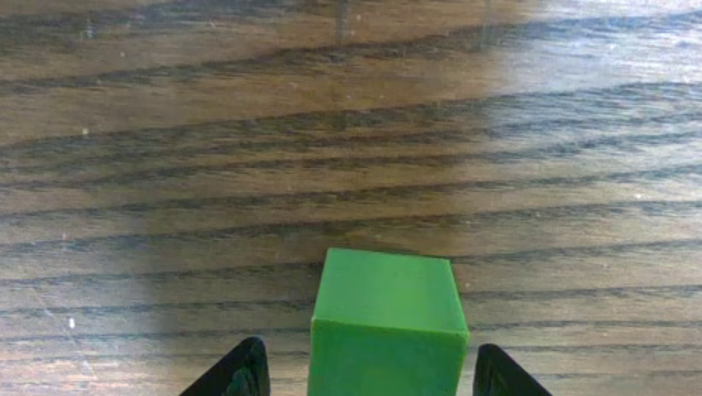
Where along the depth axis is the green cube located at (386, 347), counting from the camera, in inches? 3.1 inches
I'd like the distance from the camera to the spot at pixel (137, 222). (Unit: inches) 4.1 inches
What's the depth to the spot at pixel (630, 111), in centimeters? 9.0 centimeters
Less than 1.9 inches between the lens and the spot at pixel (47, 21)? no
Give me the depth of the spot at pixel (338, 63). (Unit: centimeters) 9.0 centimeters
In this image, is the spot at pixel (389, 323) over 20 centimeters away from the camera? no
